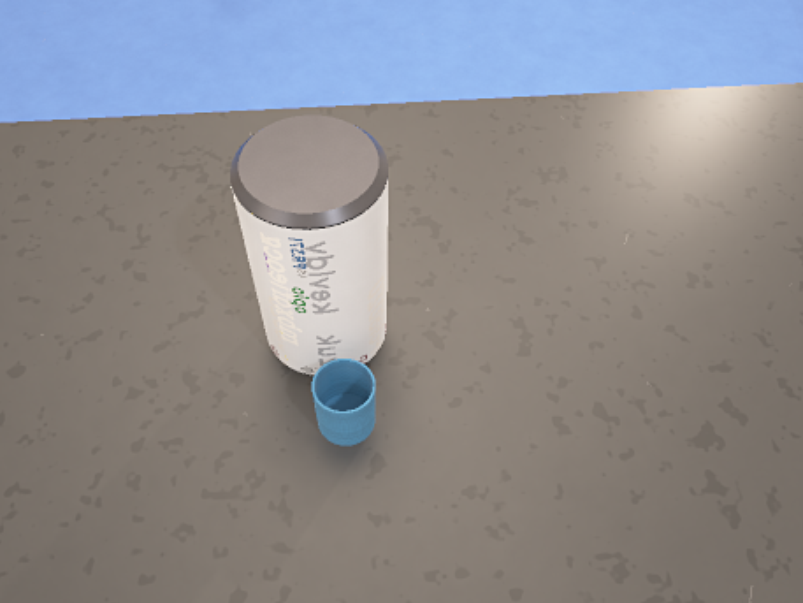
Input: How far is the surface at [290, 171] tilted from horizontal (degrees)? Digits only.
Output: 0
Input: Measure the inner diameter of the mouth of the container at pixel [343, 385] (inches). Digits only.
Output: 1
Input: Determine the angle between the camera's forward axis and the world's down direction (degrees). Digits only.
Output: 37
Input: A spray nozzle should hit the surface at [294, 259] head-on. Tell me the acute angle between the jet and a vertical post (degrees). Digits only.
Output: 90
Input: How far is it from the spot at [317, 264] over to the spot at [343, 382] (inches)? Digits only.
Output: 3
